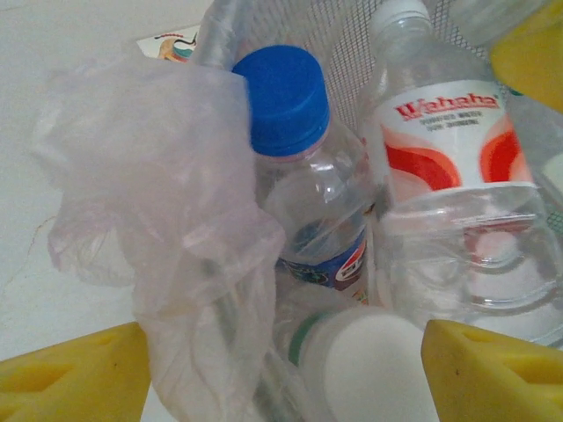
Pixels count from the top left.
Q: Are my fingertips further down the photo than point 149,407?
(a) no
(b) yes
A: (a)
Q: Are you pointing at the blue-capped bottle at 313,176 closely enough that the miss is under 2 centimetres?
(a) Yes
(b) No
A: (b)
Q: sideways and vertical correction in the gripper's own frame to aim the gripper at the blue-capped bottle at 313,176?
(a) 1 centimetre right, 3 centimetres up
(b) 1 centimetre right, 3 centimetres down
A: (a)
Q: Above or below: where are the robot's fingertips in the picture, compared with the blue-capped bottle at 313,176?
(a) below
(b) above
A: (a)
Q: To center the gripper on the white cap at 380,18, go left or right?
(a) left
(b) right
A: (b)
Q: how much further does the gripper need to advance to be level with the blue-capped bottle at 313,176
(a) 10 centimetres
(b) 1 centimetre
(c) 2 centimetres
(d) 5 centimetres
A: (d)
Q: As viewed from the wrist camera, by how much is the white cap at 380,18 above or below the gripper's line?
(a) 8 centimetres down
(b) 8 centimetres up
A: (b)
